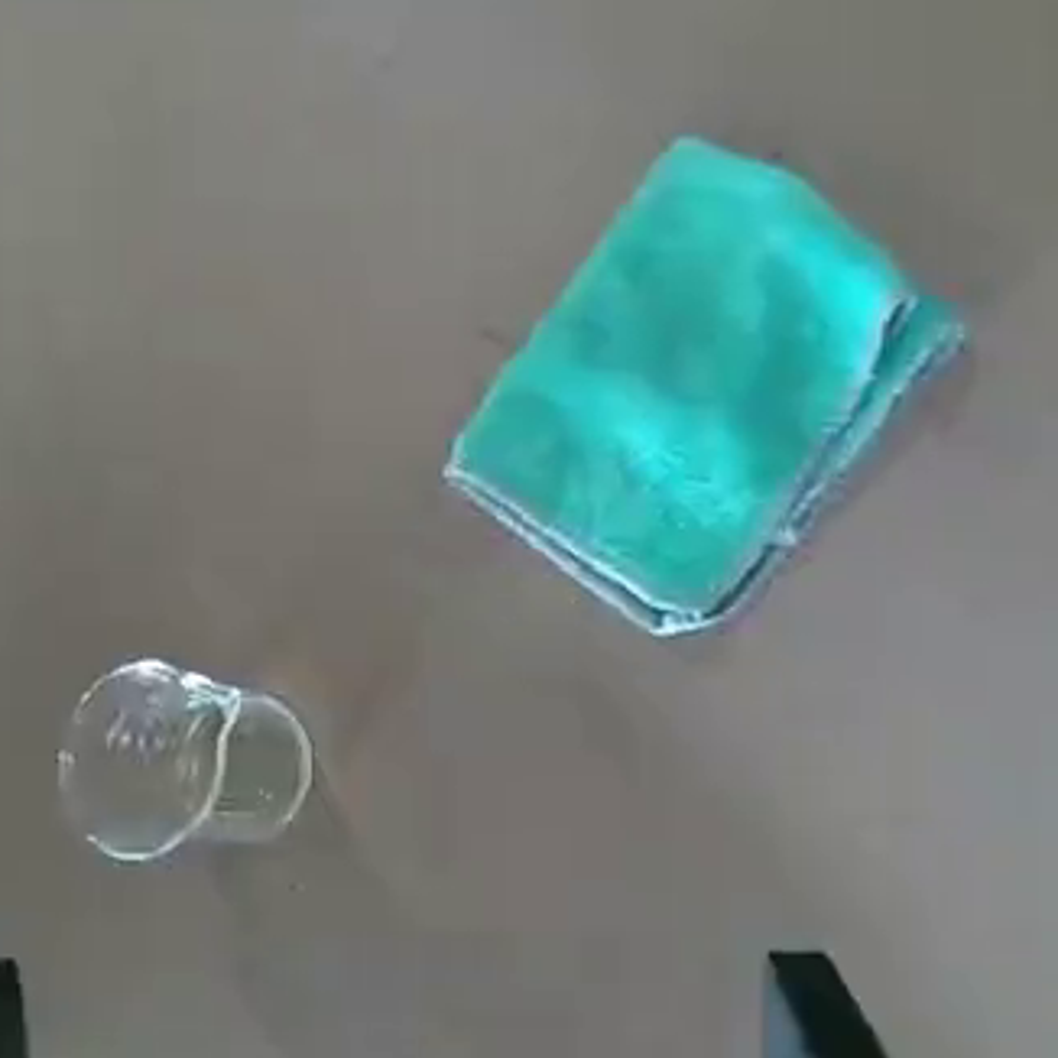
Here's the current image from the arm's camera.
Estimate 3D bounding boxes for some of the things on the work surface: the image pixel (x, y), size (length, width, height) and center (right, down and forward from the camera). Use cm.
1. teal folded cloth: [728, 348], [14.6, 11.6, 3.1], [5.4, -4.7, 41.9] cm

